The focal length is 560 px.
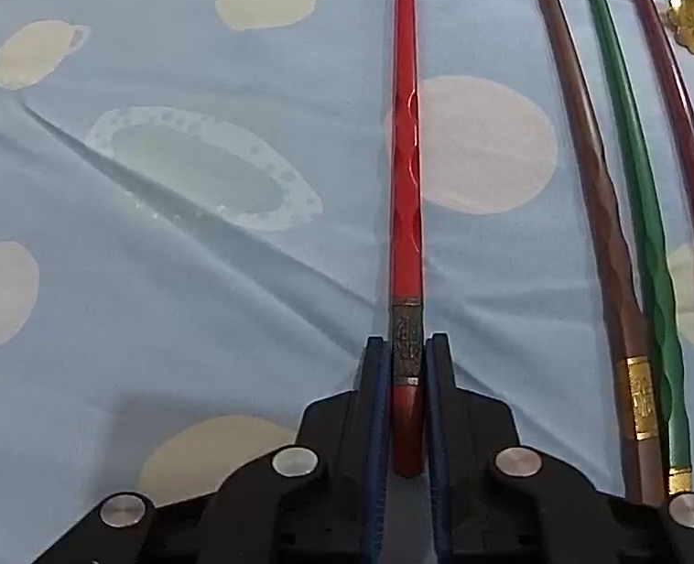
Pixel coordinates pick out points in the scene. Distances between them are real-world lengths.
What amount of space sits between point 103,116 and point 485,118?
11.5 centimetres

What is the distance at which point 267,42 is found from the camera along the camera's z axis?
0.538 ft

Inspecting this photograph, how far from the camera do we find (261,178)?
5.78 inches

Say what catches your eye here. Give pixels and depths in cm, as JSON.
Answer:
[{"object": "blue cloth", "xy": [132, 163], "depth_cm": 15.0}, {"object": "red chopstick", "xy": [406, 126], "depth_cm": 14.9}]

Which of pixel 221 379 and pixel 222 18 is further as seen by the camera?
pixel 222 18

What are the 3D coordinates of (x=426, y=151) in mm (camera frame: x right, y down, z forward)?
(21, -35, 148)

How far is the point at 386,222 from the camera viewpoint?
141 mm

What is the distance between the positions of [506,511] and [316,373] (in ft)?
0.218

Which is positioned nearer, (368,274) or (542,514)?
(542,514)

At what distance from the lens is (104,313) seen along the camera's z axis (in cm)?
13.6

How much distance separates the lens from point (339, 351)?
0.428 feet

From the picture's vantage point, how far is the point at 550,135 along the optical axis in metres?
0.148

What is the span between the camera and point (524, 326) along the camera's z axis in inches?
5.12

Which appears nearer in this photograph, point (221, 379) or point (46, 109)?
point (221, 379)

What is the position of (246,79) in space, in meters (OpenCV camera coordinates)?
(-0.031, -0.060, 0.159)

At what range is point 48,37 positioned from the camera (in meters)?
0.172

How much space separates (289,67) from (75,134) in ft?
0.230

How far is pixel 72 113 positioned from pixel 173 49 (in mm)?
39
